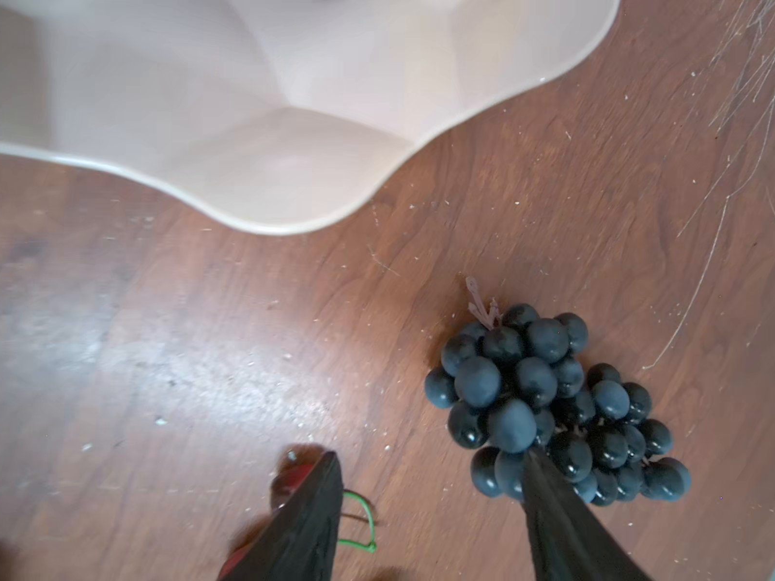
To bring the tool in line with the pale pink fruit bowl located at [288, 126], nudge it left.
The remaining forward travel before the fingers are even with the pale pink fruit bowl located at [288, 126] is 0.052 m.
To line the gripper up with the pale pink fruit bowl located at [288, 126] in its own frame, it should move 0.044 m left and 0.083 m up.
